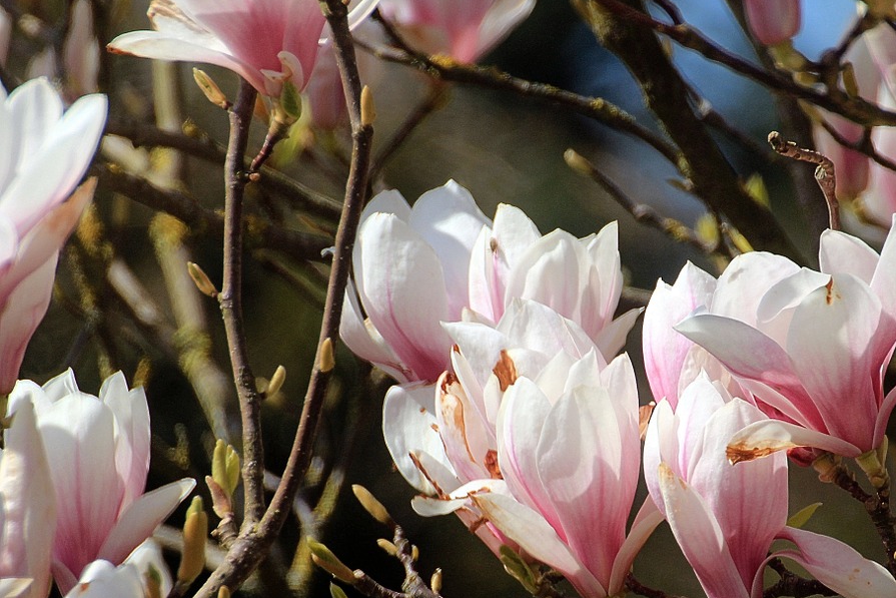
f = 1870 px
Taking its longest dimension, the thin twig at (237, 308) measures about 24 centimeters.
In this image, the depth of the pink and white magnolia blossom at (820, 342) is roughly 91 centimeters.
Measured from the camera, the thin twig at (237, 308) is 103 centimeters away.
